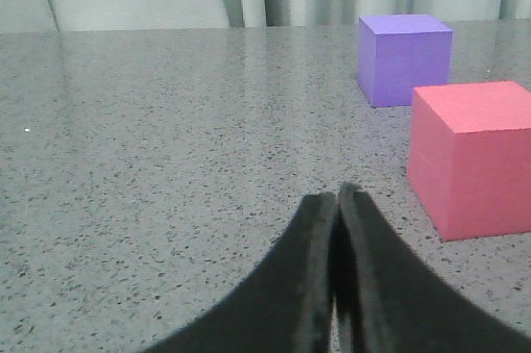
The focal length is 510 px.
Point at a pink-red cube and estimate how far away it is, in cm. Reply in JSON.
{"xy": [490, 146], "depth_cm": 23.3}
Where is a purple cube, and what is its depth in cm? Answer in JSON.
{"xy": [404, 48], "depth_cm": 38.7}
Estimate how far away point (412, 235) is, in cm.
25.4
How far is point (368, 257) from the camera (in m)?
0.086
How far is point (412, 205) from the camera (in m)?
0.278
